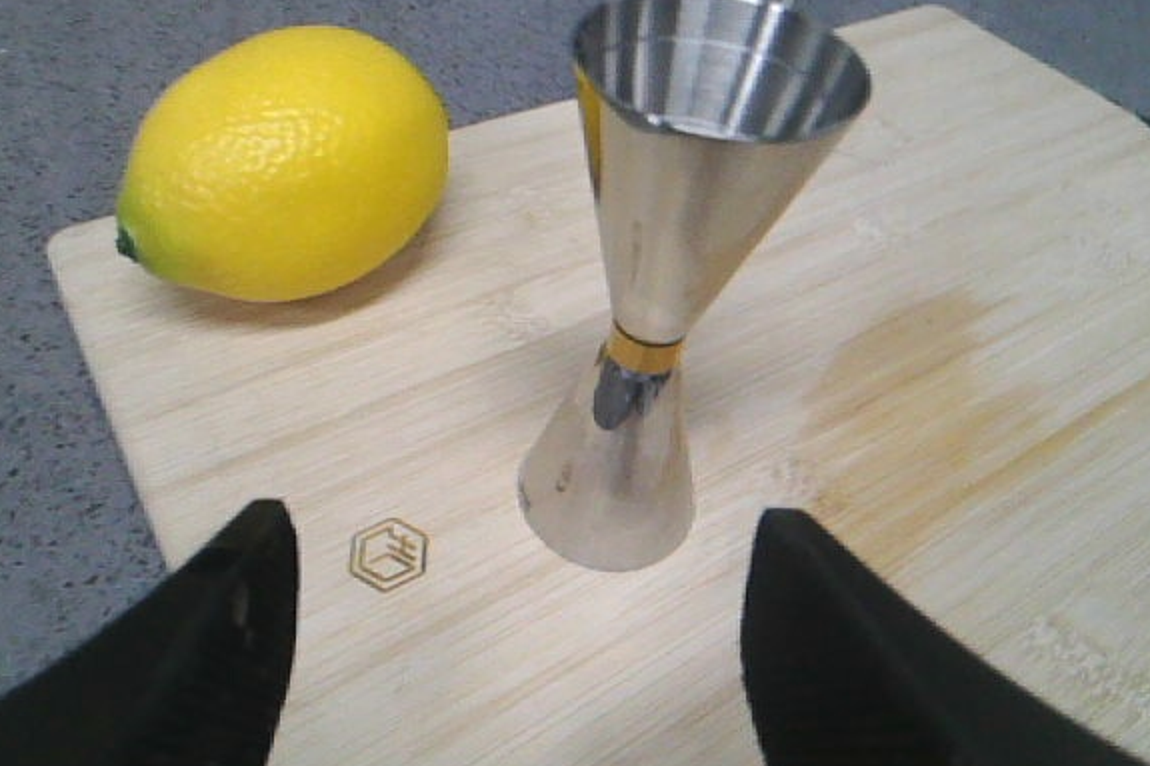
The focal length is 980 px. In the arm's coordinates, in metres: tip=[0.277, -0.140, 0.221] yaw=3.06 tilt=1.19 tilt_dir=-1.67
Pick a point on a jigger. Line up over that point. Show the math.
Jigger: at (719, 93)
Spot straight below the gripper: below the picture
Error right in the picture ≈ 0.030 m
Error up in the picture ≈ 0.083 m
Picture right, in the arm's axes = (cos(yaw), sin(yaw)) = (cos(3.06), sin(3.06)) = (-0.997, 0.082)
Picture up, in the arm's axes = (-sin(yaw), cos(yaw)) = (-0.082, -0.997)
Move = error right × picture right + error up × picture up = 0.030 × (-0.997, 0.082) + 0.083 × (-0.082, -0.997) = (-0.037, -0.080) m
Target = tip + move = (0.277, -0.140) + (-0.037, -0.080) = (0.240, -0.220) m
Length of the move = √((-0.037)² + (-0.080)²) = 0.088 m
Already lined up (within 0.02 m)? 0.088 ≥ 0.02, so no
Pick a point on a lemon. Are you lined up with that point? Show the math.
Lemon: at (287, 163)
Spot straight below the gripper: below the picture
Error right in the picture ≈ -0.053 m
Error up in the picture ≈ 0.124 m
Picture right, in the arm's axes = (cos(yaw), sin(yaw)) = (cos(3.06), sin(3.06)) = (-0.997, 0.082)
Picture up, in the arm's axes = (-sin(yaw), cos(yaw)) = (-0.082, -0.997)
Move = error right × picture right + error up × picture up = -0.053 × (-0.997, 0.082) + 0.124 × (-0.082, -0.997) = (0.043, -0.128) m
Target = tip + move = (0.277, -0.140) + (0.043, -0.128) = (0.320, -0.268) m
Length of the move = √(0.043² + (-0.128)²) = 0.135 m
Lined up (within 0.02 m)? 0.135 ≥ 0.02, so no
